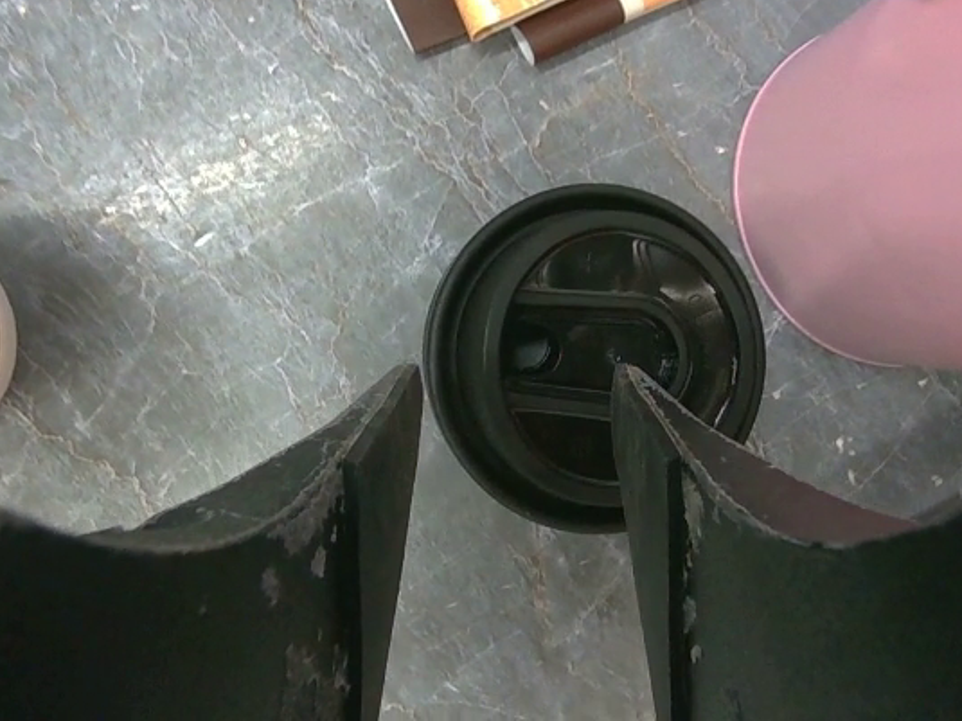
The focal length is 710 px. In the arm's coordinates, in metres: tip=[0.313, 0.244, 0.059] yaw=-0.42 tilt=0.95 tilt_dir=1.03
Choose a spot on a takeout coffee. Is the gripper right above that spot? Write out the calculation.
Takeout coffee: pixel (592, 353)
Going straight down, the gripper lands at: (509, 386)
Offset right in the picture ~ 0.021 m
Offset up in the picture ~ 0.007 m
Picture right, in the arm's axes = (cos(yaw), sin(yaw)) = (cos(-0.42), sin(-0.42)) = (0.913, -0.408)
Picture up, in the arm's axes = (-sin(yaw), cos(yaw)) = (0.408, 0.913)
Move = offset right * picture right + offset up * picture up = 0.021 * (0.913, -0.408) + 0.007 * (0.408, 0.913) = (0.022, -0.002) m
New position = tip + move = (0.313, 0.244) + (0.022, -0.002) = (0.335, 0.242) m
Distance to move = sqrt(0.022**2 + (-0.002)**2) = 0.022 m
Lined up (within 0.02 m)? 0.022 >= 0.02, so no
